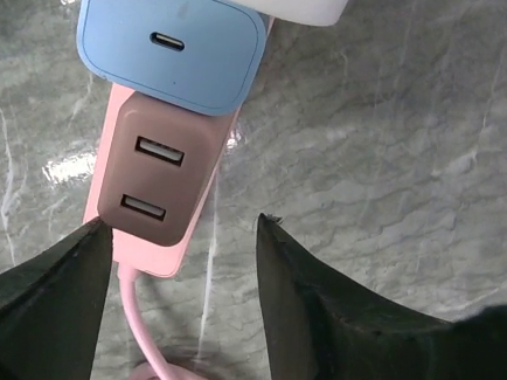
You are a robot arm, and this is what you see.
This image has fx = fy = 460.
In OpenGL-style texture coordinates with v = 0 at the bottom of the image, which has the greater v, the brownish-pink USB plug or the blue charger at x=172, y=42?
The blue charger.
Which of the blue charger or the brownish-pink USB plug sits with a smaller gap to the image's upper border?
The blue charger.
